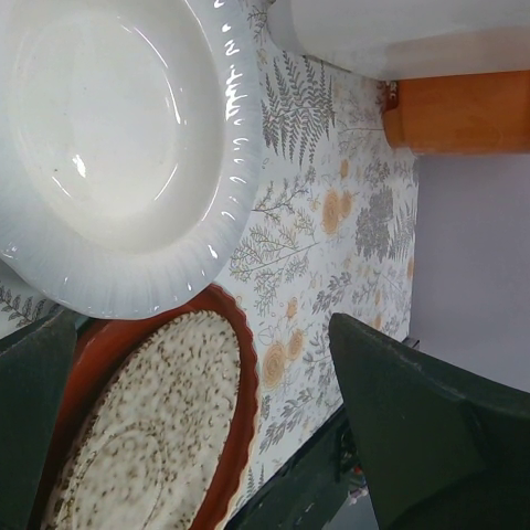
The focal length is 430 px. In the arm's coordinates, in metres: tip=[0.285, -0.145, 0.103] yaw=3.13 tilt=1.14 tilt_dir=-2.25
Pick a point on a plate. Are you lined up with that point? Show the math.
Plate: pixel (95, 126)
Where the gripper would land, going straight down: (108, 306)
Offset right in the picture ≈ 0.016 m (measured in the arm's xy plane; from this camera angle, the point appears left of the landing spot)
Offset up in the picture ≈ 0.079 m
Picture right, in the arm's axes = (cos(yaw), sin(yaw)) = (cos(3.13), sin(3.13)) = (-1.000, 0.012)
Picture up, in the arm's axes = (-sin(yaw), cos(yaw)) = (-0.012, -1.000)
Move = offset right × picture right + offset up × picture up = 0.016 × (-1.000, 0.012) + 0.079 × (-0.012, -1.000) = (-0.017, -0.079) m
Goal = tip + move = (0.285, -0.145) + (-0.017, -0.079) = (0.268, -0.224) m
Length of the move = √((-0.017)² + (-0.079)²) = 0.081 m
Lined up (within 0.02 m)? 0.081 ≥ 0.02, so no
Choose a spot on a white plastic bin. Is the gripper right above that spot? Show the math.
White plastic bin: pixel (382, 39)
Where the gripper would land, going straight down: (108, 306)
Offset right in the picture ≈ 0.187 m
Offset up in the picture ≈ 0.158 m
Picture right, in the arm's axes = (cos(yaw), sin(yaw)) = (cos(3.13), sin(3.13)) = (-1.000, 0.012)
Picture up, in the arm's axes = (-sin(yaw), cos(yaw)) = (-0.012, -1.000)
Move = offset right × picture right + offset up × picture up = 0.187 × (-1.000, 0.012) + 0.158 × (-0.012, -1.000) = (-0.189, -0.156) m
Goal = tip + move = (0.285, -0.145) + (-0.189, -0.156) = (0.096, -0.301) m
Length of the move = √((-0.189)² + (-0.156)²) = 0.245 m
Lined up (within 0.02 m)? 0.245 ≥ 0.02, so no
